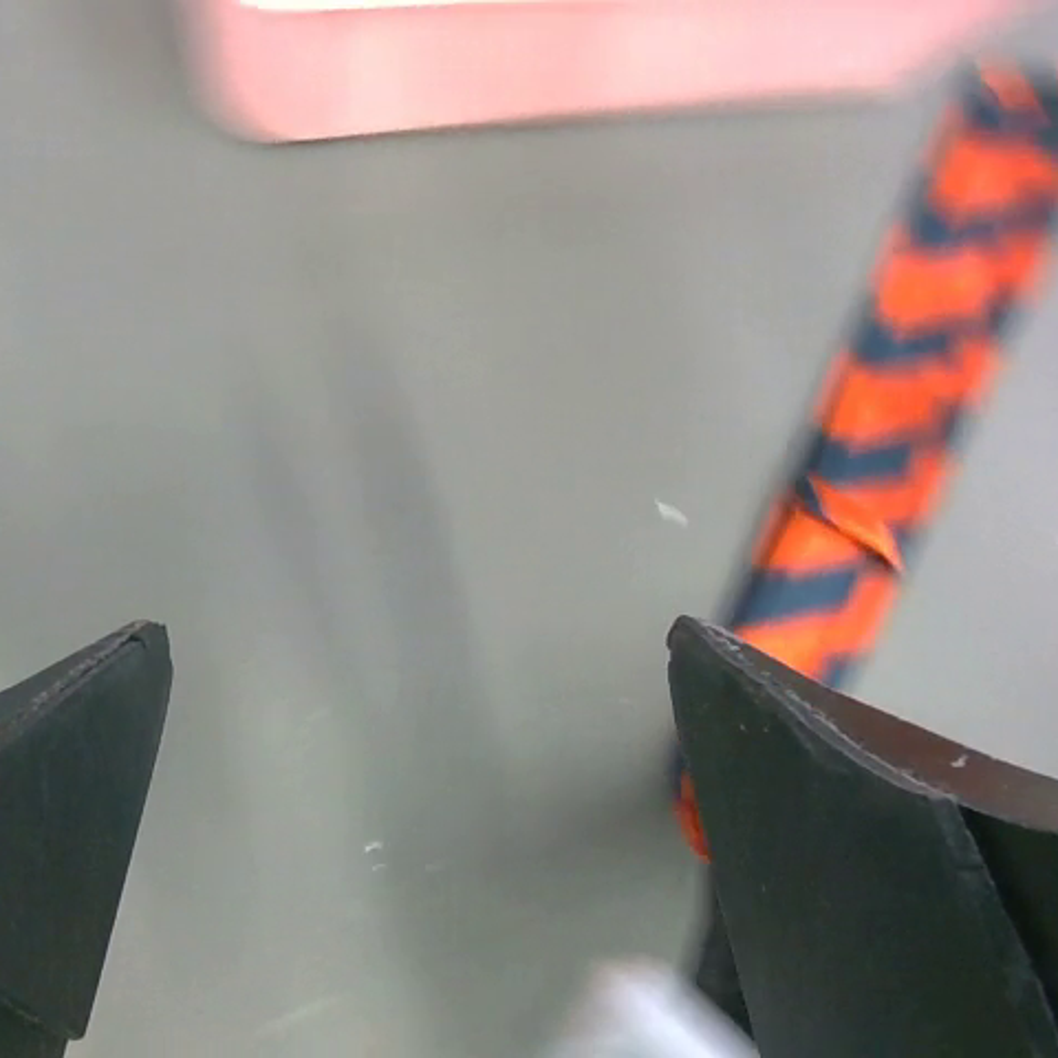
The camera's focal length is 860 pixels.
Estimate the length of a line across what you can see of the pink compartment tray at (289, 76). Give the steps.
True span ≈ 26.9 cm
Edge pixels: (197, 70), (913, 70)
Span in the image = 913 - 197 = 716 px
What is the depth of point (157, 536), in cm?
27.0
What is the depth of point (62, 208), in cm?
27.4
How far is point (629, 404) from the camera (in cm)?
31.7
